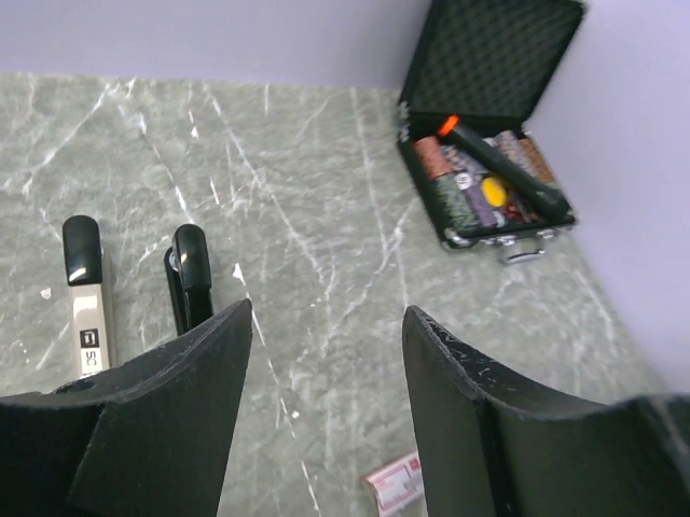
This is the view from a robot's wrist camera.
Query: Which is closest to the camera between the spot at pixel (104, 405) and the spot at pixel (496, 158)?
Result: spot at pixel (104, 405)
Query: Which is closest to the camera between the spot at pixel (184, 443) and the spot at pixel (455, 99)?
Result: spot at pixel (184, 443)
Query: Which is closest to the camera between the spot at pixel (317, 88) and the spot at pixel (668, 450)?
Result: spot at pixel (668, 450)
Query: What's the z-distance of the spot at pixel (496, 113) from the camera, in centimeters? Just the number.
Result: 74.6
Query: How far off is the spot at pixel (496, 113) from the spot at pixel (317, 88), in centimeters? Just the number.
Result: 32.6
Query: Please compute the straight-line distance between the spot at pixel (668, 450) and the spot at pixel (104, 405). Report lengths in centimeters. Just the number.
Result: 6.6
